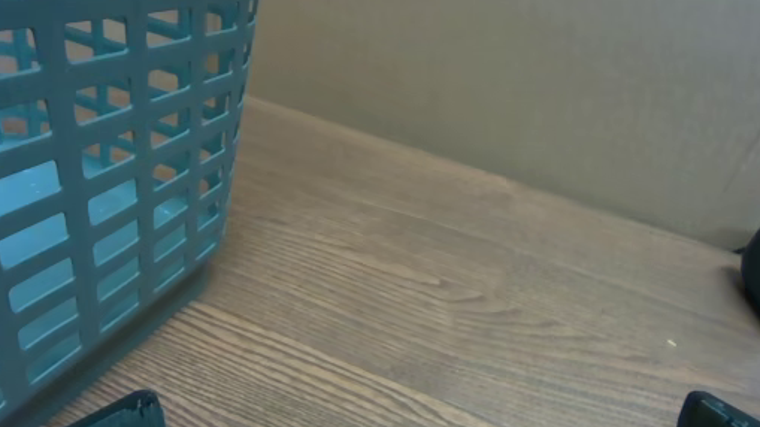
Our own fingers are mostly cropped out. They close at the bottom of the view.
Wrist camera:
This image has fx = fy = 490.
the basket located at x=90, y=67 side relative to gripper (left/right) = left
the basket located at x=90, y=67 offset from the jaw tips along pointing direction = 4.4 inches
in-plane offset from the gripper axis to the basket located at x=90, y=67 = 4.5 inches left, then 2.1 inches up
